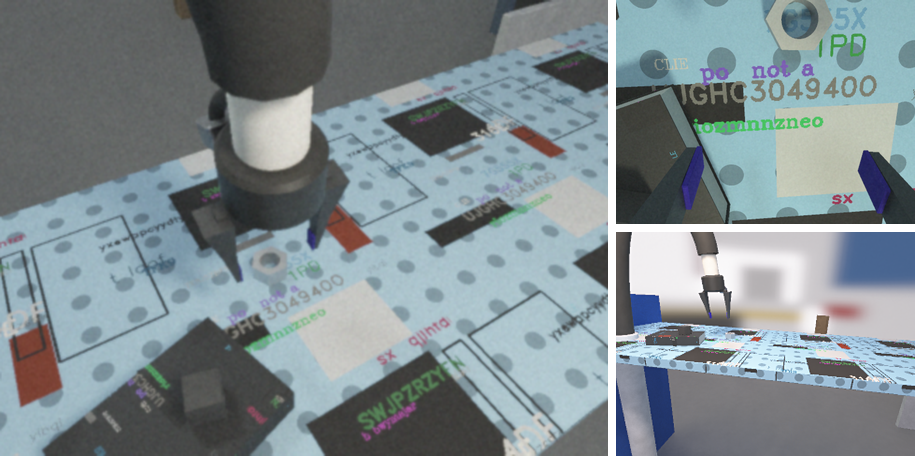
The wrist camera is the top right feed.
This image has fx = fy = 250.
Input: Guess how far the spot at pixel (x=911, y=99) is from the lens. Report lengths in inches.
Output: 8.2in
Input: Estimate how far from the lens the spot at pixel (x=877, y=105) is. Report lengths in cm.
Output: 20.7cm
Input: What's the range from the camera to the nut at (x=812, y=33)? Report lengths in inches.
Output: 6.5in
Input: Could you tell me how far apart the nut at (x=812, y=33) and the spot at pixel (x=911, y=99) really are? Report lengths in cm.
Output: 10.8cm
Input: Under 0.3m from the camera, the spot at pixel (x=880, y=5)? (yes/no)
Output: yes
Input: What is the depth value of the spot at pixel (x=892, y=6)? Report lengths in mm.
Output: 183mm
